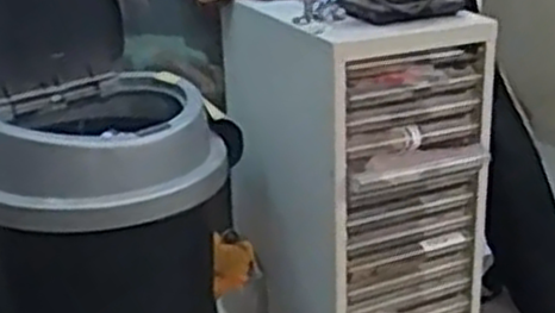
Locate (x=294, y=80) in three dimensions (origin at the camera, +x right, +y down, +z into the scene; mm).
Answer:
(27, -114, 1371)

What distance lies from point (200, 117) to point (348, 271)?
32.2 centimetres

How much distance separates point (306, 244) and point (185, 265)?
21.4 centimetres

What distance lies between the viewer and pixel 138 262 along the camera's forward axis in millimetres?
1519

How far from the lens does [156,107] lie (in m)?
1.476

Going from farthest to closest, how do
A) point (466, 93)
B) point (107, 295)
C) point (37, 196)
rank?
point (107, 295) > point (466, 93) > point (37, 196)

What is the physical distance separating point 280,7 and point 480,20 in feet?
1.022

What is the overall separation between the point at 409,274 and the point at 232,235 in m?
0.371

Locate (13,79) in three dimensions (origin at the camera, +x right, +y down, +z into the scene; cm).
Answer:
(-39.1, -11.4, 139.8)

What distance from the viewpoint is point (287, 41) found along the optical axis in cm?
136.5

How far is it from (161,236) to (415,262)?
0.419 metres

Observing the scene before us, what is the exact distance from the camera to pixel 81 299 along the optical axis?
1.532m

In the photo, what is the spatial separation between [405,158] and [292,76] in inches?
8.31

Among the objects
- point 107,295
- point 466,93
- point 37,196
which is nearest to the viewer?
point 37,196

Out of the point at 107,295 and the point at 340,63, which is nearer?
the point at 340,63

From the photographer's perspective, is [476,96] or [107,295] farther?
[107,295]

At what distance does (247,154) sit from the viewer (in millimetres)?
1537

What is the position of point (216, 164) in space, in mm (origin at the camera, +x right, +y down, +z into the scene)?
(-90, 13, 1364)

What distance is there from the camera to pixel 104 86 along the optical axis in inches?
58.08

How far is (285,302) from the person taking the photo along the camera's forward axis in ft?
5.104

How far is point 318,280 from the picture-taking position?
1.423 metres

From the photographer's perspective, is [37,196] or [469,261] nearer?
[37,196]

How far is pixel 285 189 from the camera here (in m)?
1.454
